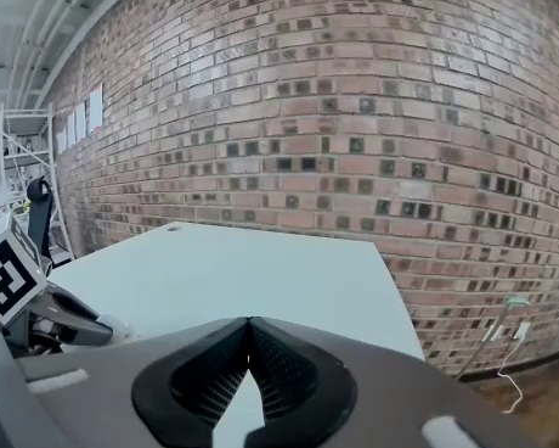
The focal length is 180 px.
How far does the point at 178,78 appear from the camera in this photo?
1.883 feet

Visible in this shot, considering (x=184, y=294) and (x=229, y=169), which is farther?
(x=229, y=169)

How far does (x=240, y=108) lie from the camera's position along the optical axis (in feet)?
1.848

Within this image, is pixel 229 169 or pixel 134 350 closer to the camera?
pixel 134 350

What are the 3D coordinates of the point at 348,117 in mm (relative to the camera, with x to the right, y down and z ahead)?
(212, -314, 500)

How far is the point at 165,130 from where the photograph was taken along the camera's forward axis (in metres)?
0.651

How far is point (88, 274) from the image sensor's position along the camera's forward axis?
0.290 metres

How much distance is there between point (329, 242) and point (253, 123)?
0.460 metres

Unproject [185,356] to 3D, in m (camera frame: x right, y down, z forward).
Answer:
(-0.035, 0.052, 0.056)

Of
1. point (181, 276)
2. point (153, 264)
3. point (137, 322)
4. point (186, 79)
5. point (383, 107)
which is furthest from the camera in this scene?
point (186, 79)

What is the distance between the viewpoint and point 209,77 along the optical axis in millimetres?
551

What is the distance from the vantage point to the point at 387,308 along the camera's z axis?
273 millimetres

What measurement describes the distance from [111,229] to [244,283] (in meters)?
1.251

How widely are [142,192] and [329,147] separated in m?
0.890

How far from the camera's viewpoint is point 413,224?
0.528 metres

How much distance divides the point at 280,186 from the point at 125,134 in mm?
894

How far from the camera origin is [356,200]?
1.831 ft

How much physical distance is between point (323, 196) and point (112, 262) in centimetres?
65.2

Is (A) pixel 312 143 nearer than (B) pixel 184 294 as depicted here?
No

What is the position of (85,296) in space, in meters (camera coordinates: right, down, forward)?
(-0.375, 0.145, 0.223)

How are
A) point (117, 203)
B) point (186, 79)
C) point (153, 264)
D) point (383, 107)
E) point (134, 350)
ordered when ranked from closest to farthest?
point (134, 350)
point (153, 264)
point (383, 107)
point (186, 79)
point (117, 203)

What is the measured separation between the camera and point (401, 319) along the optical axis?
0.247 meters

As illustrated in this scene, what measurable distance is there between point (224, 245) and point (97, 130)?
1.241 metres
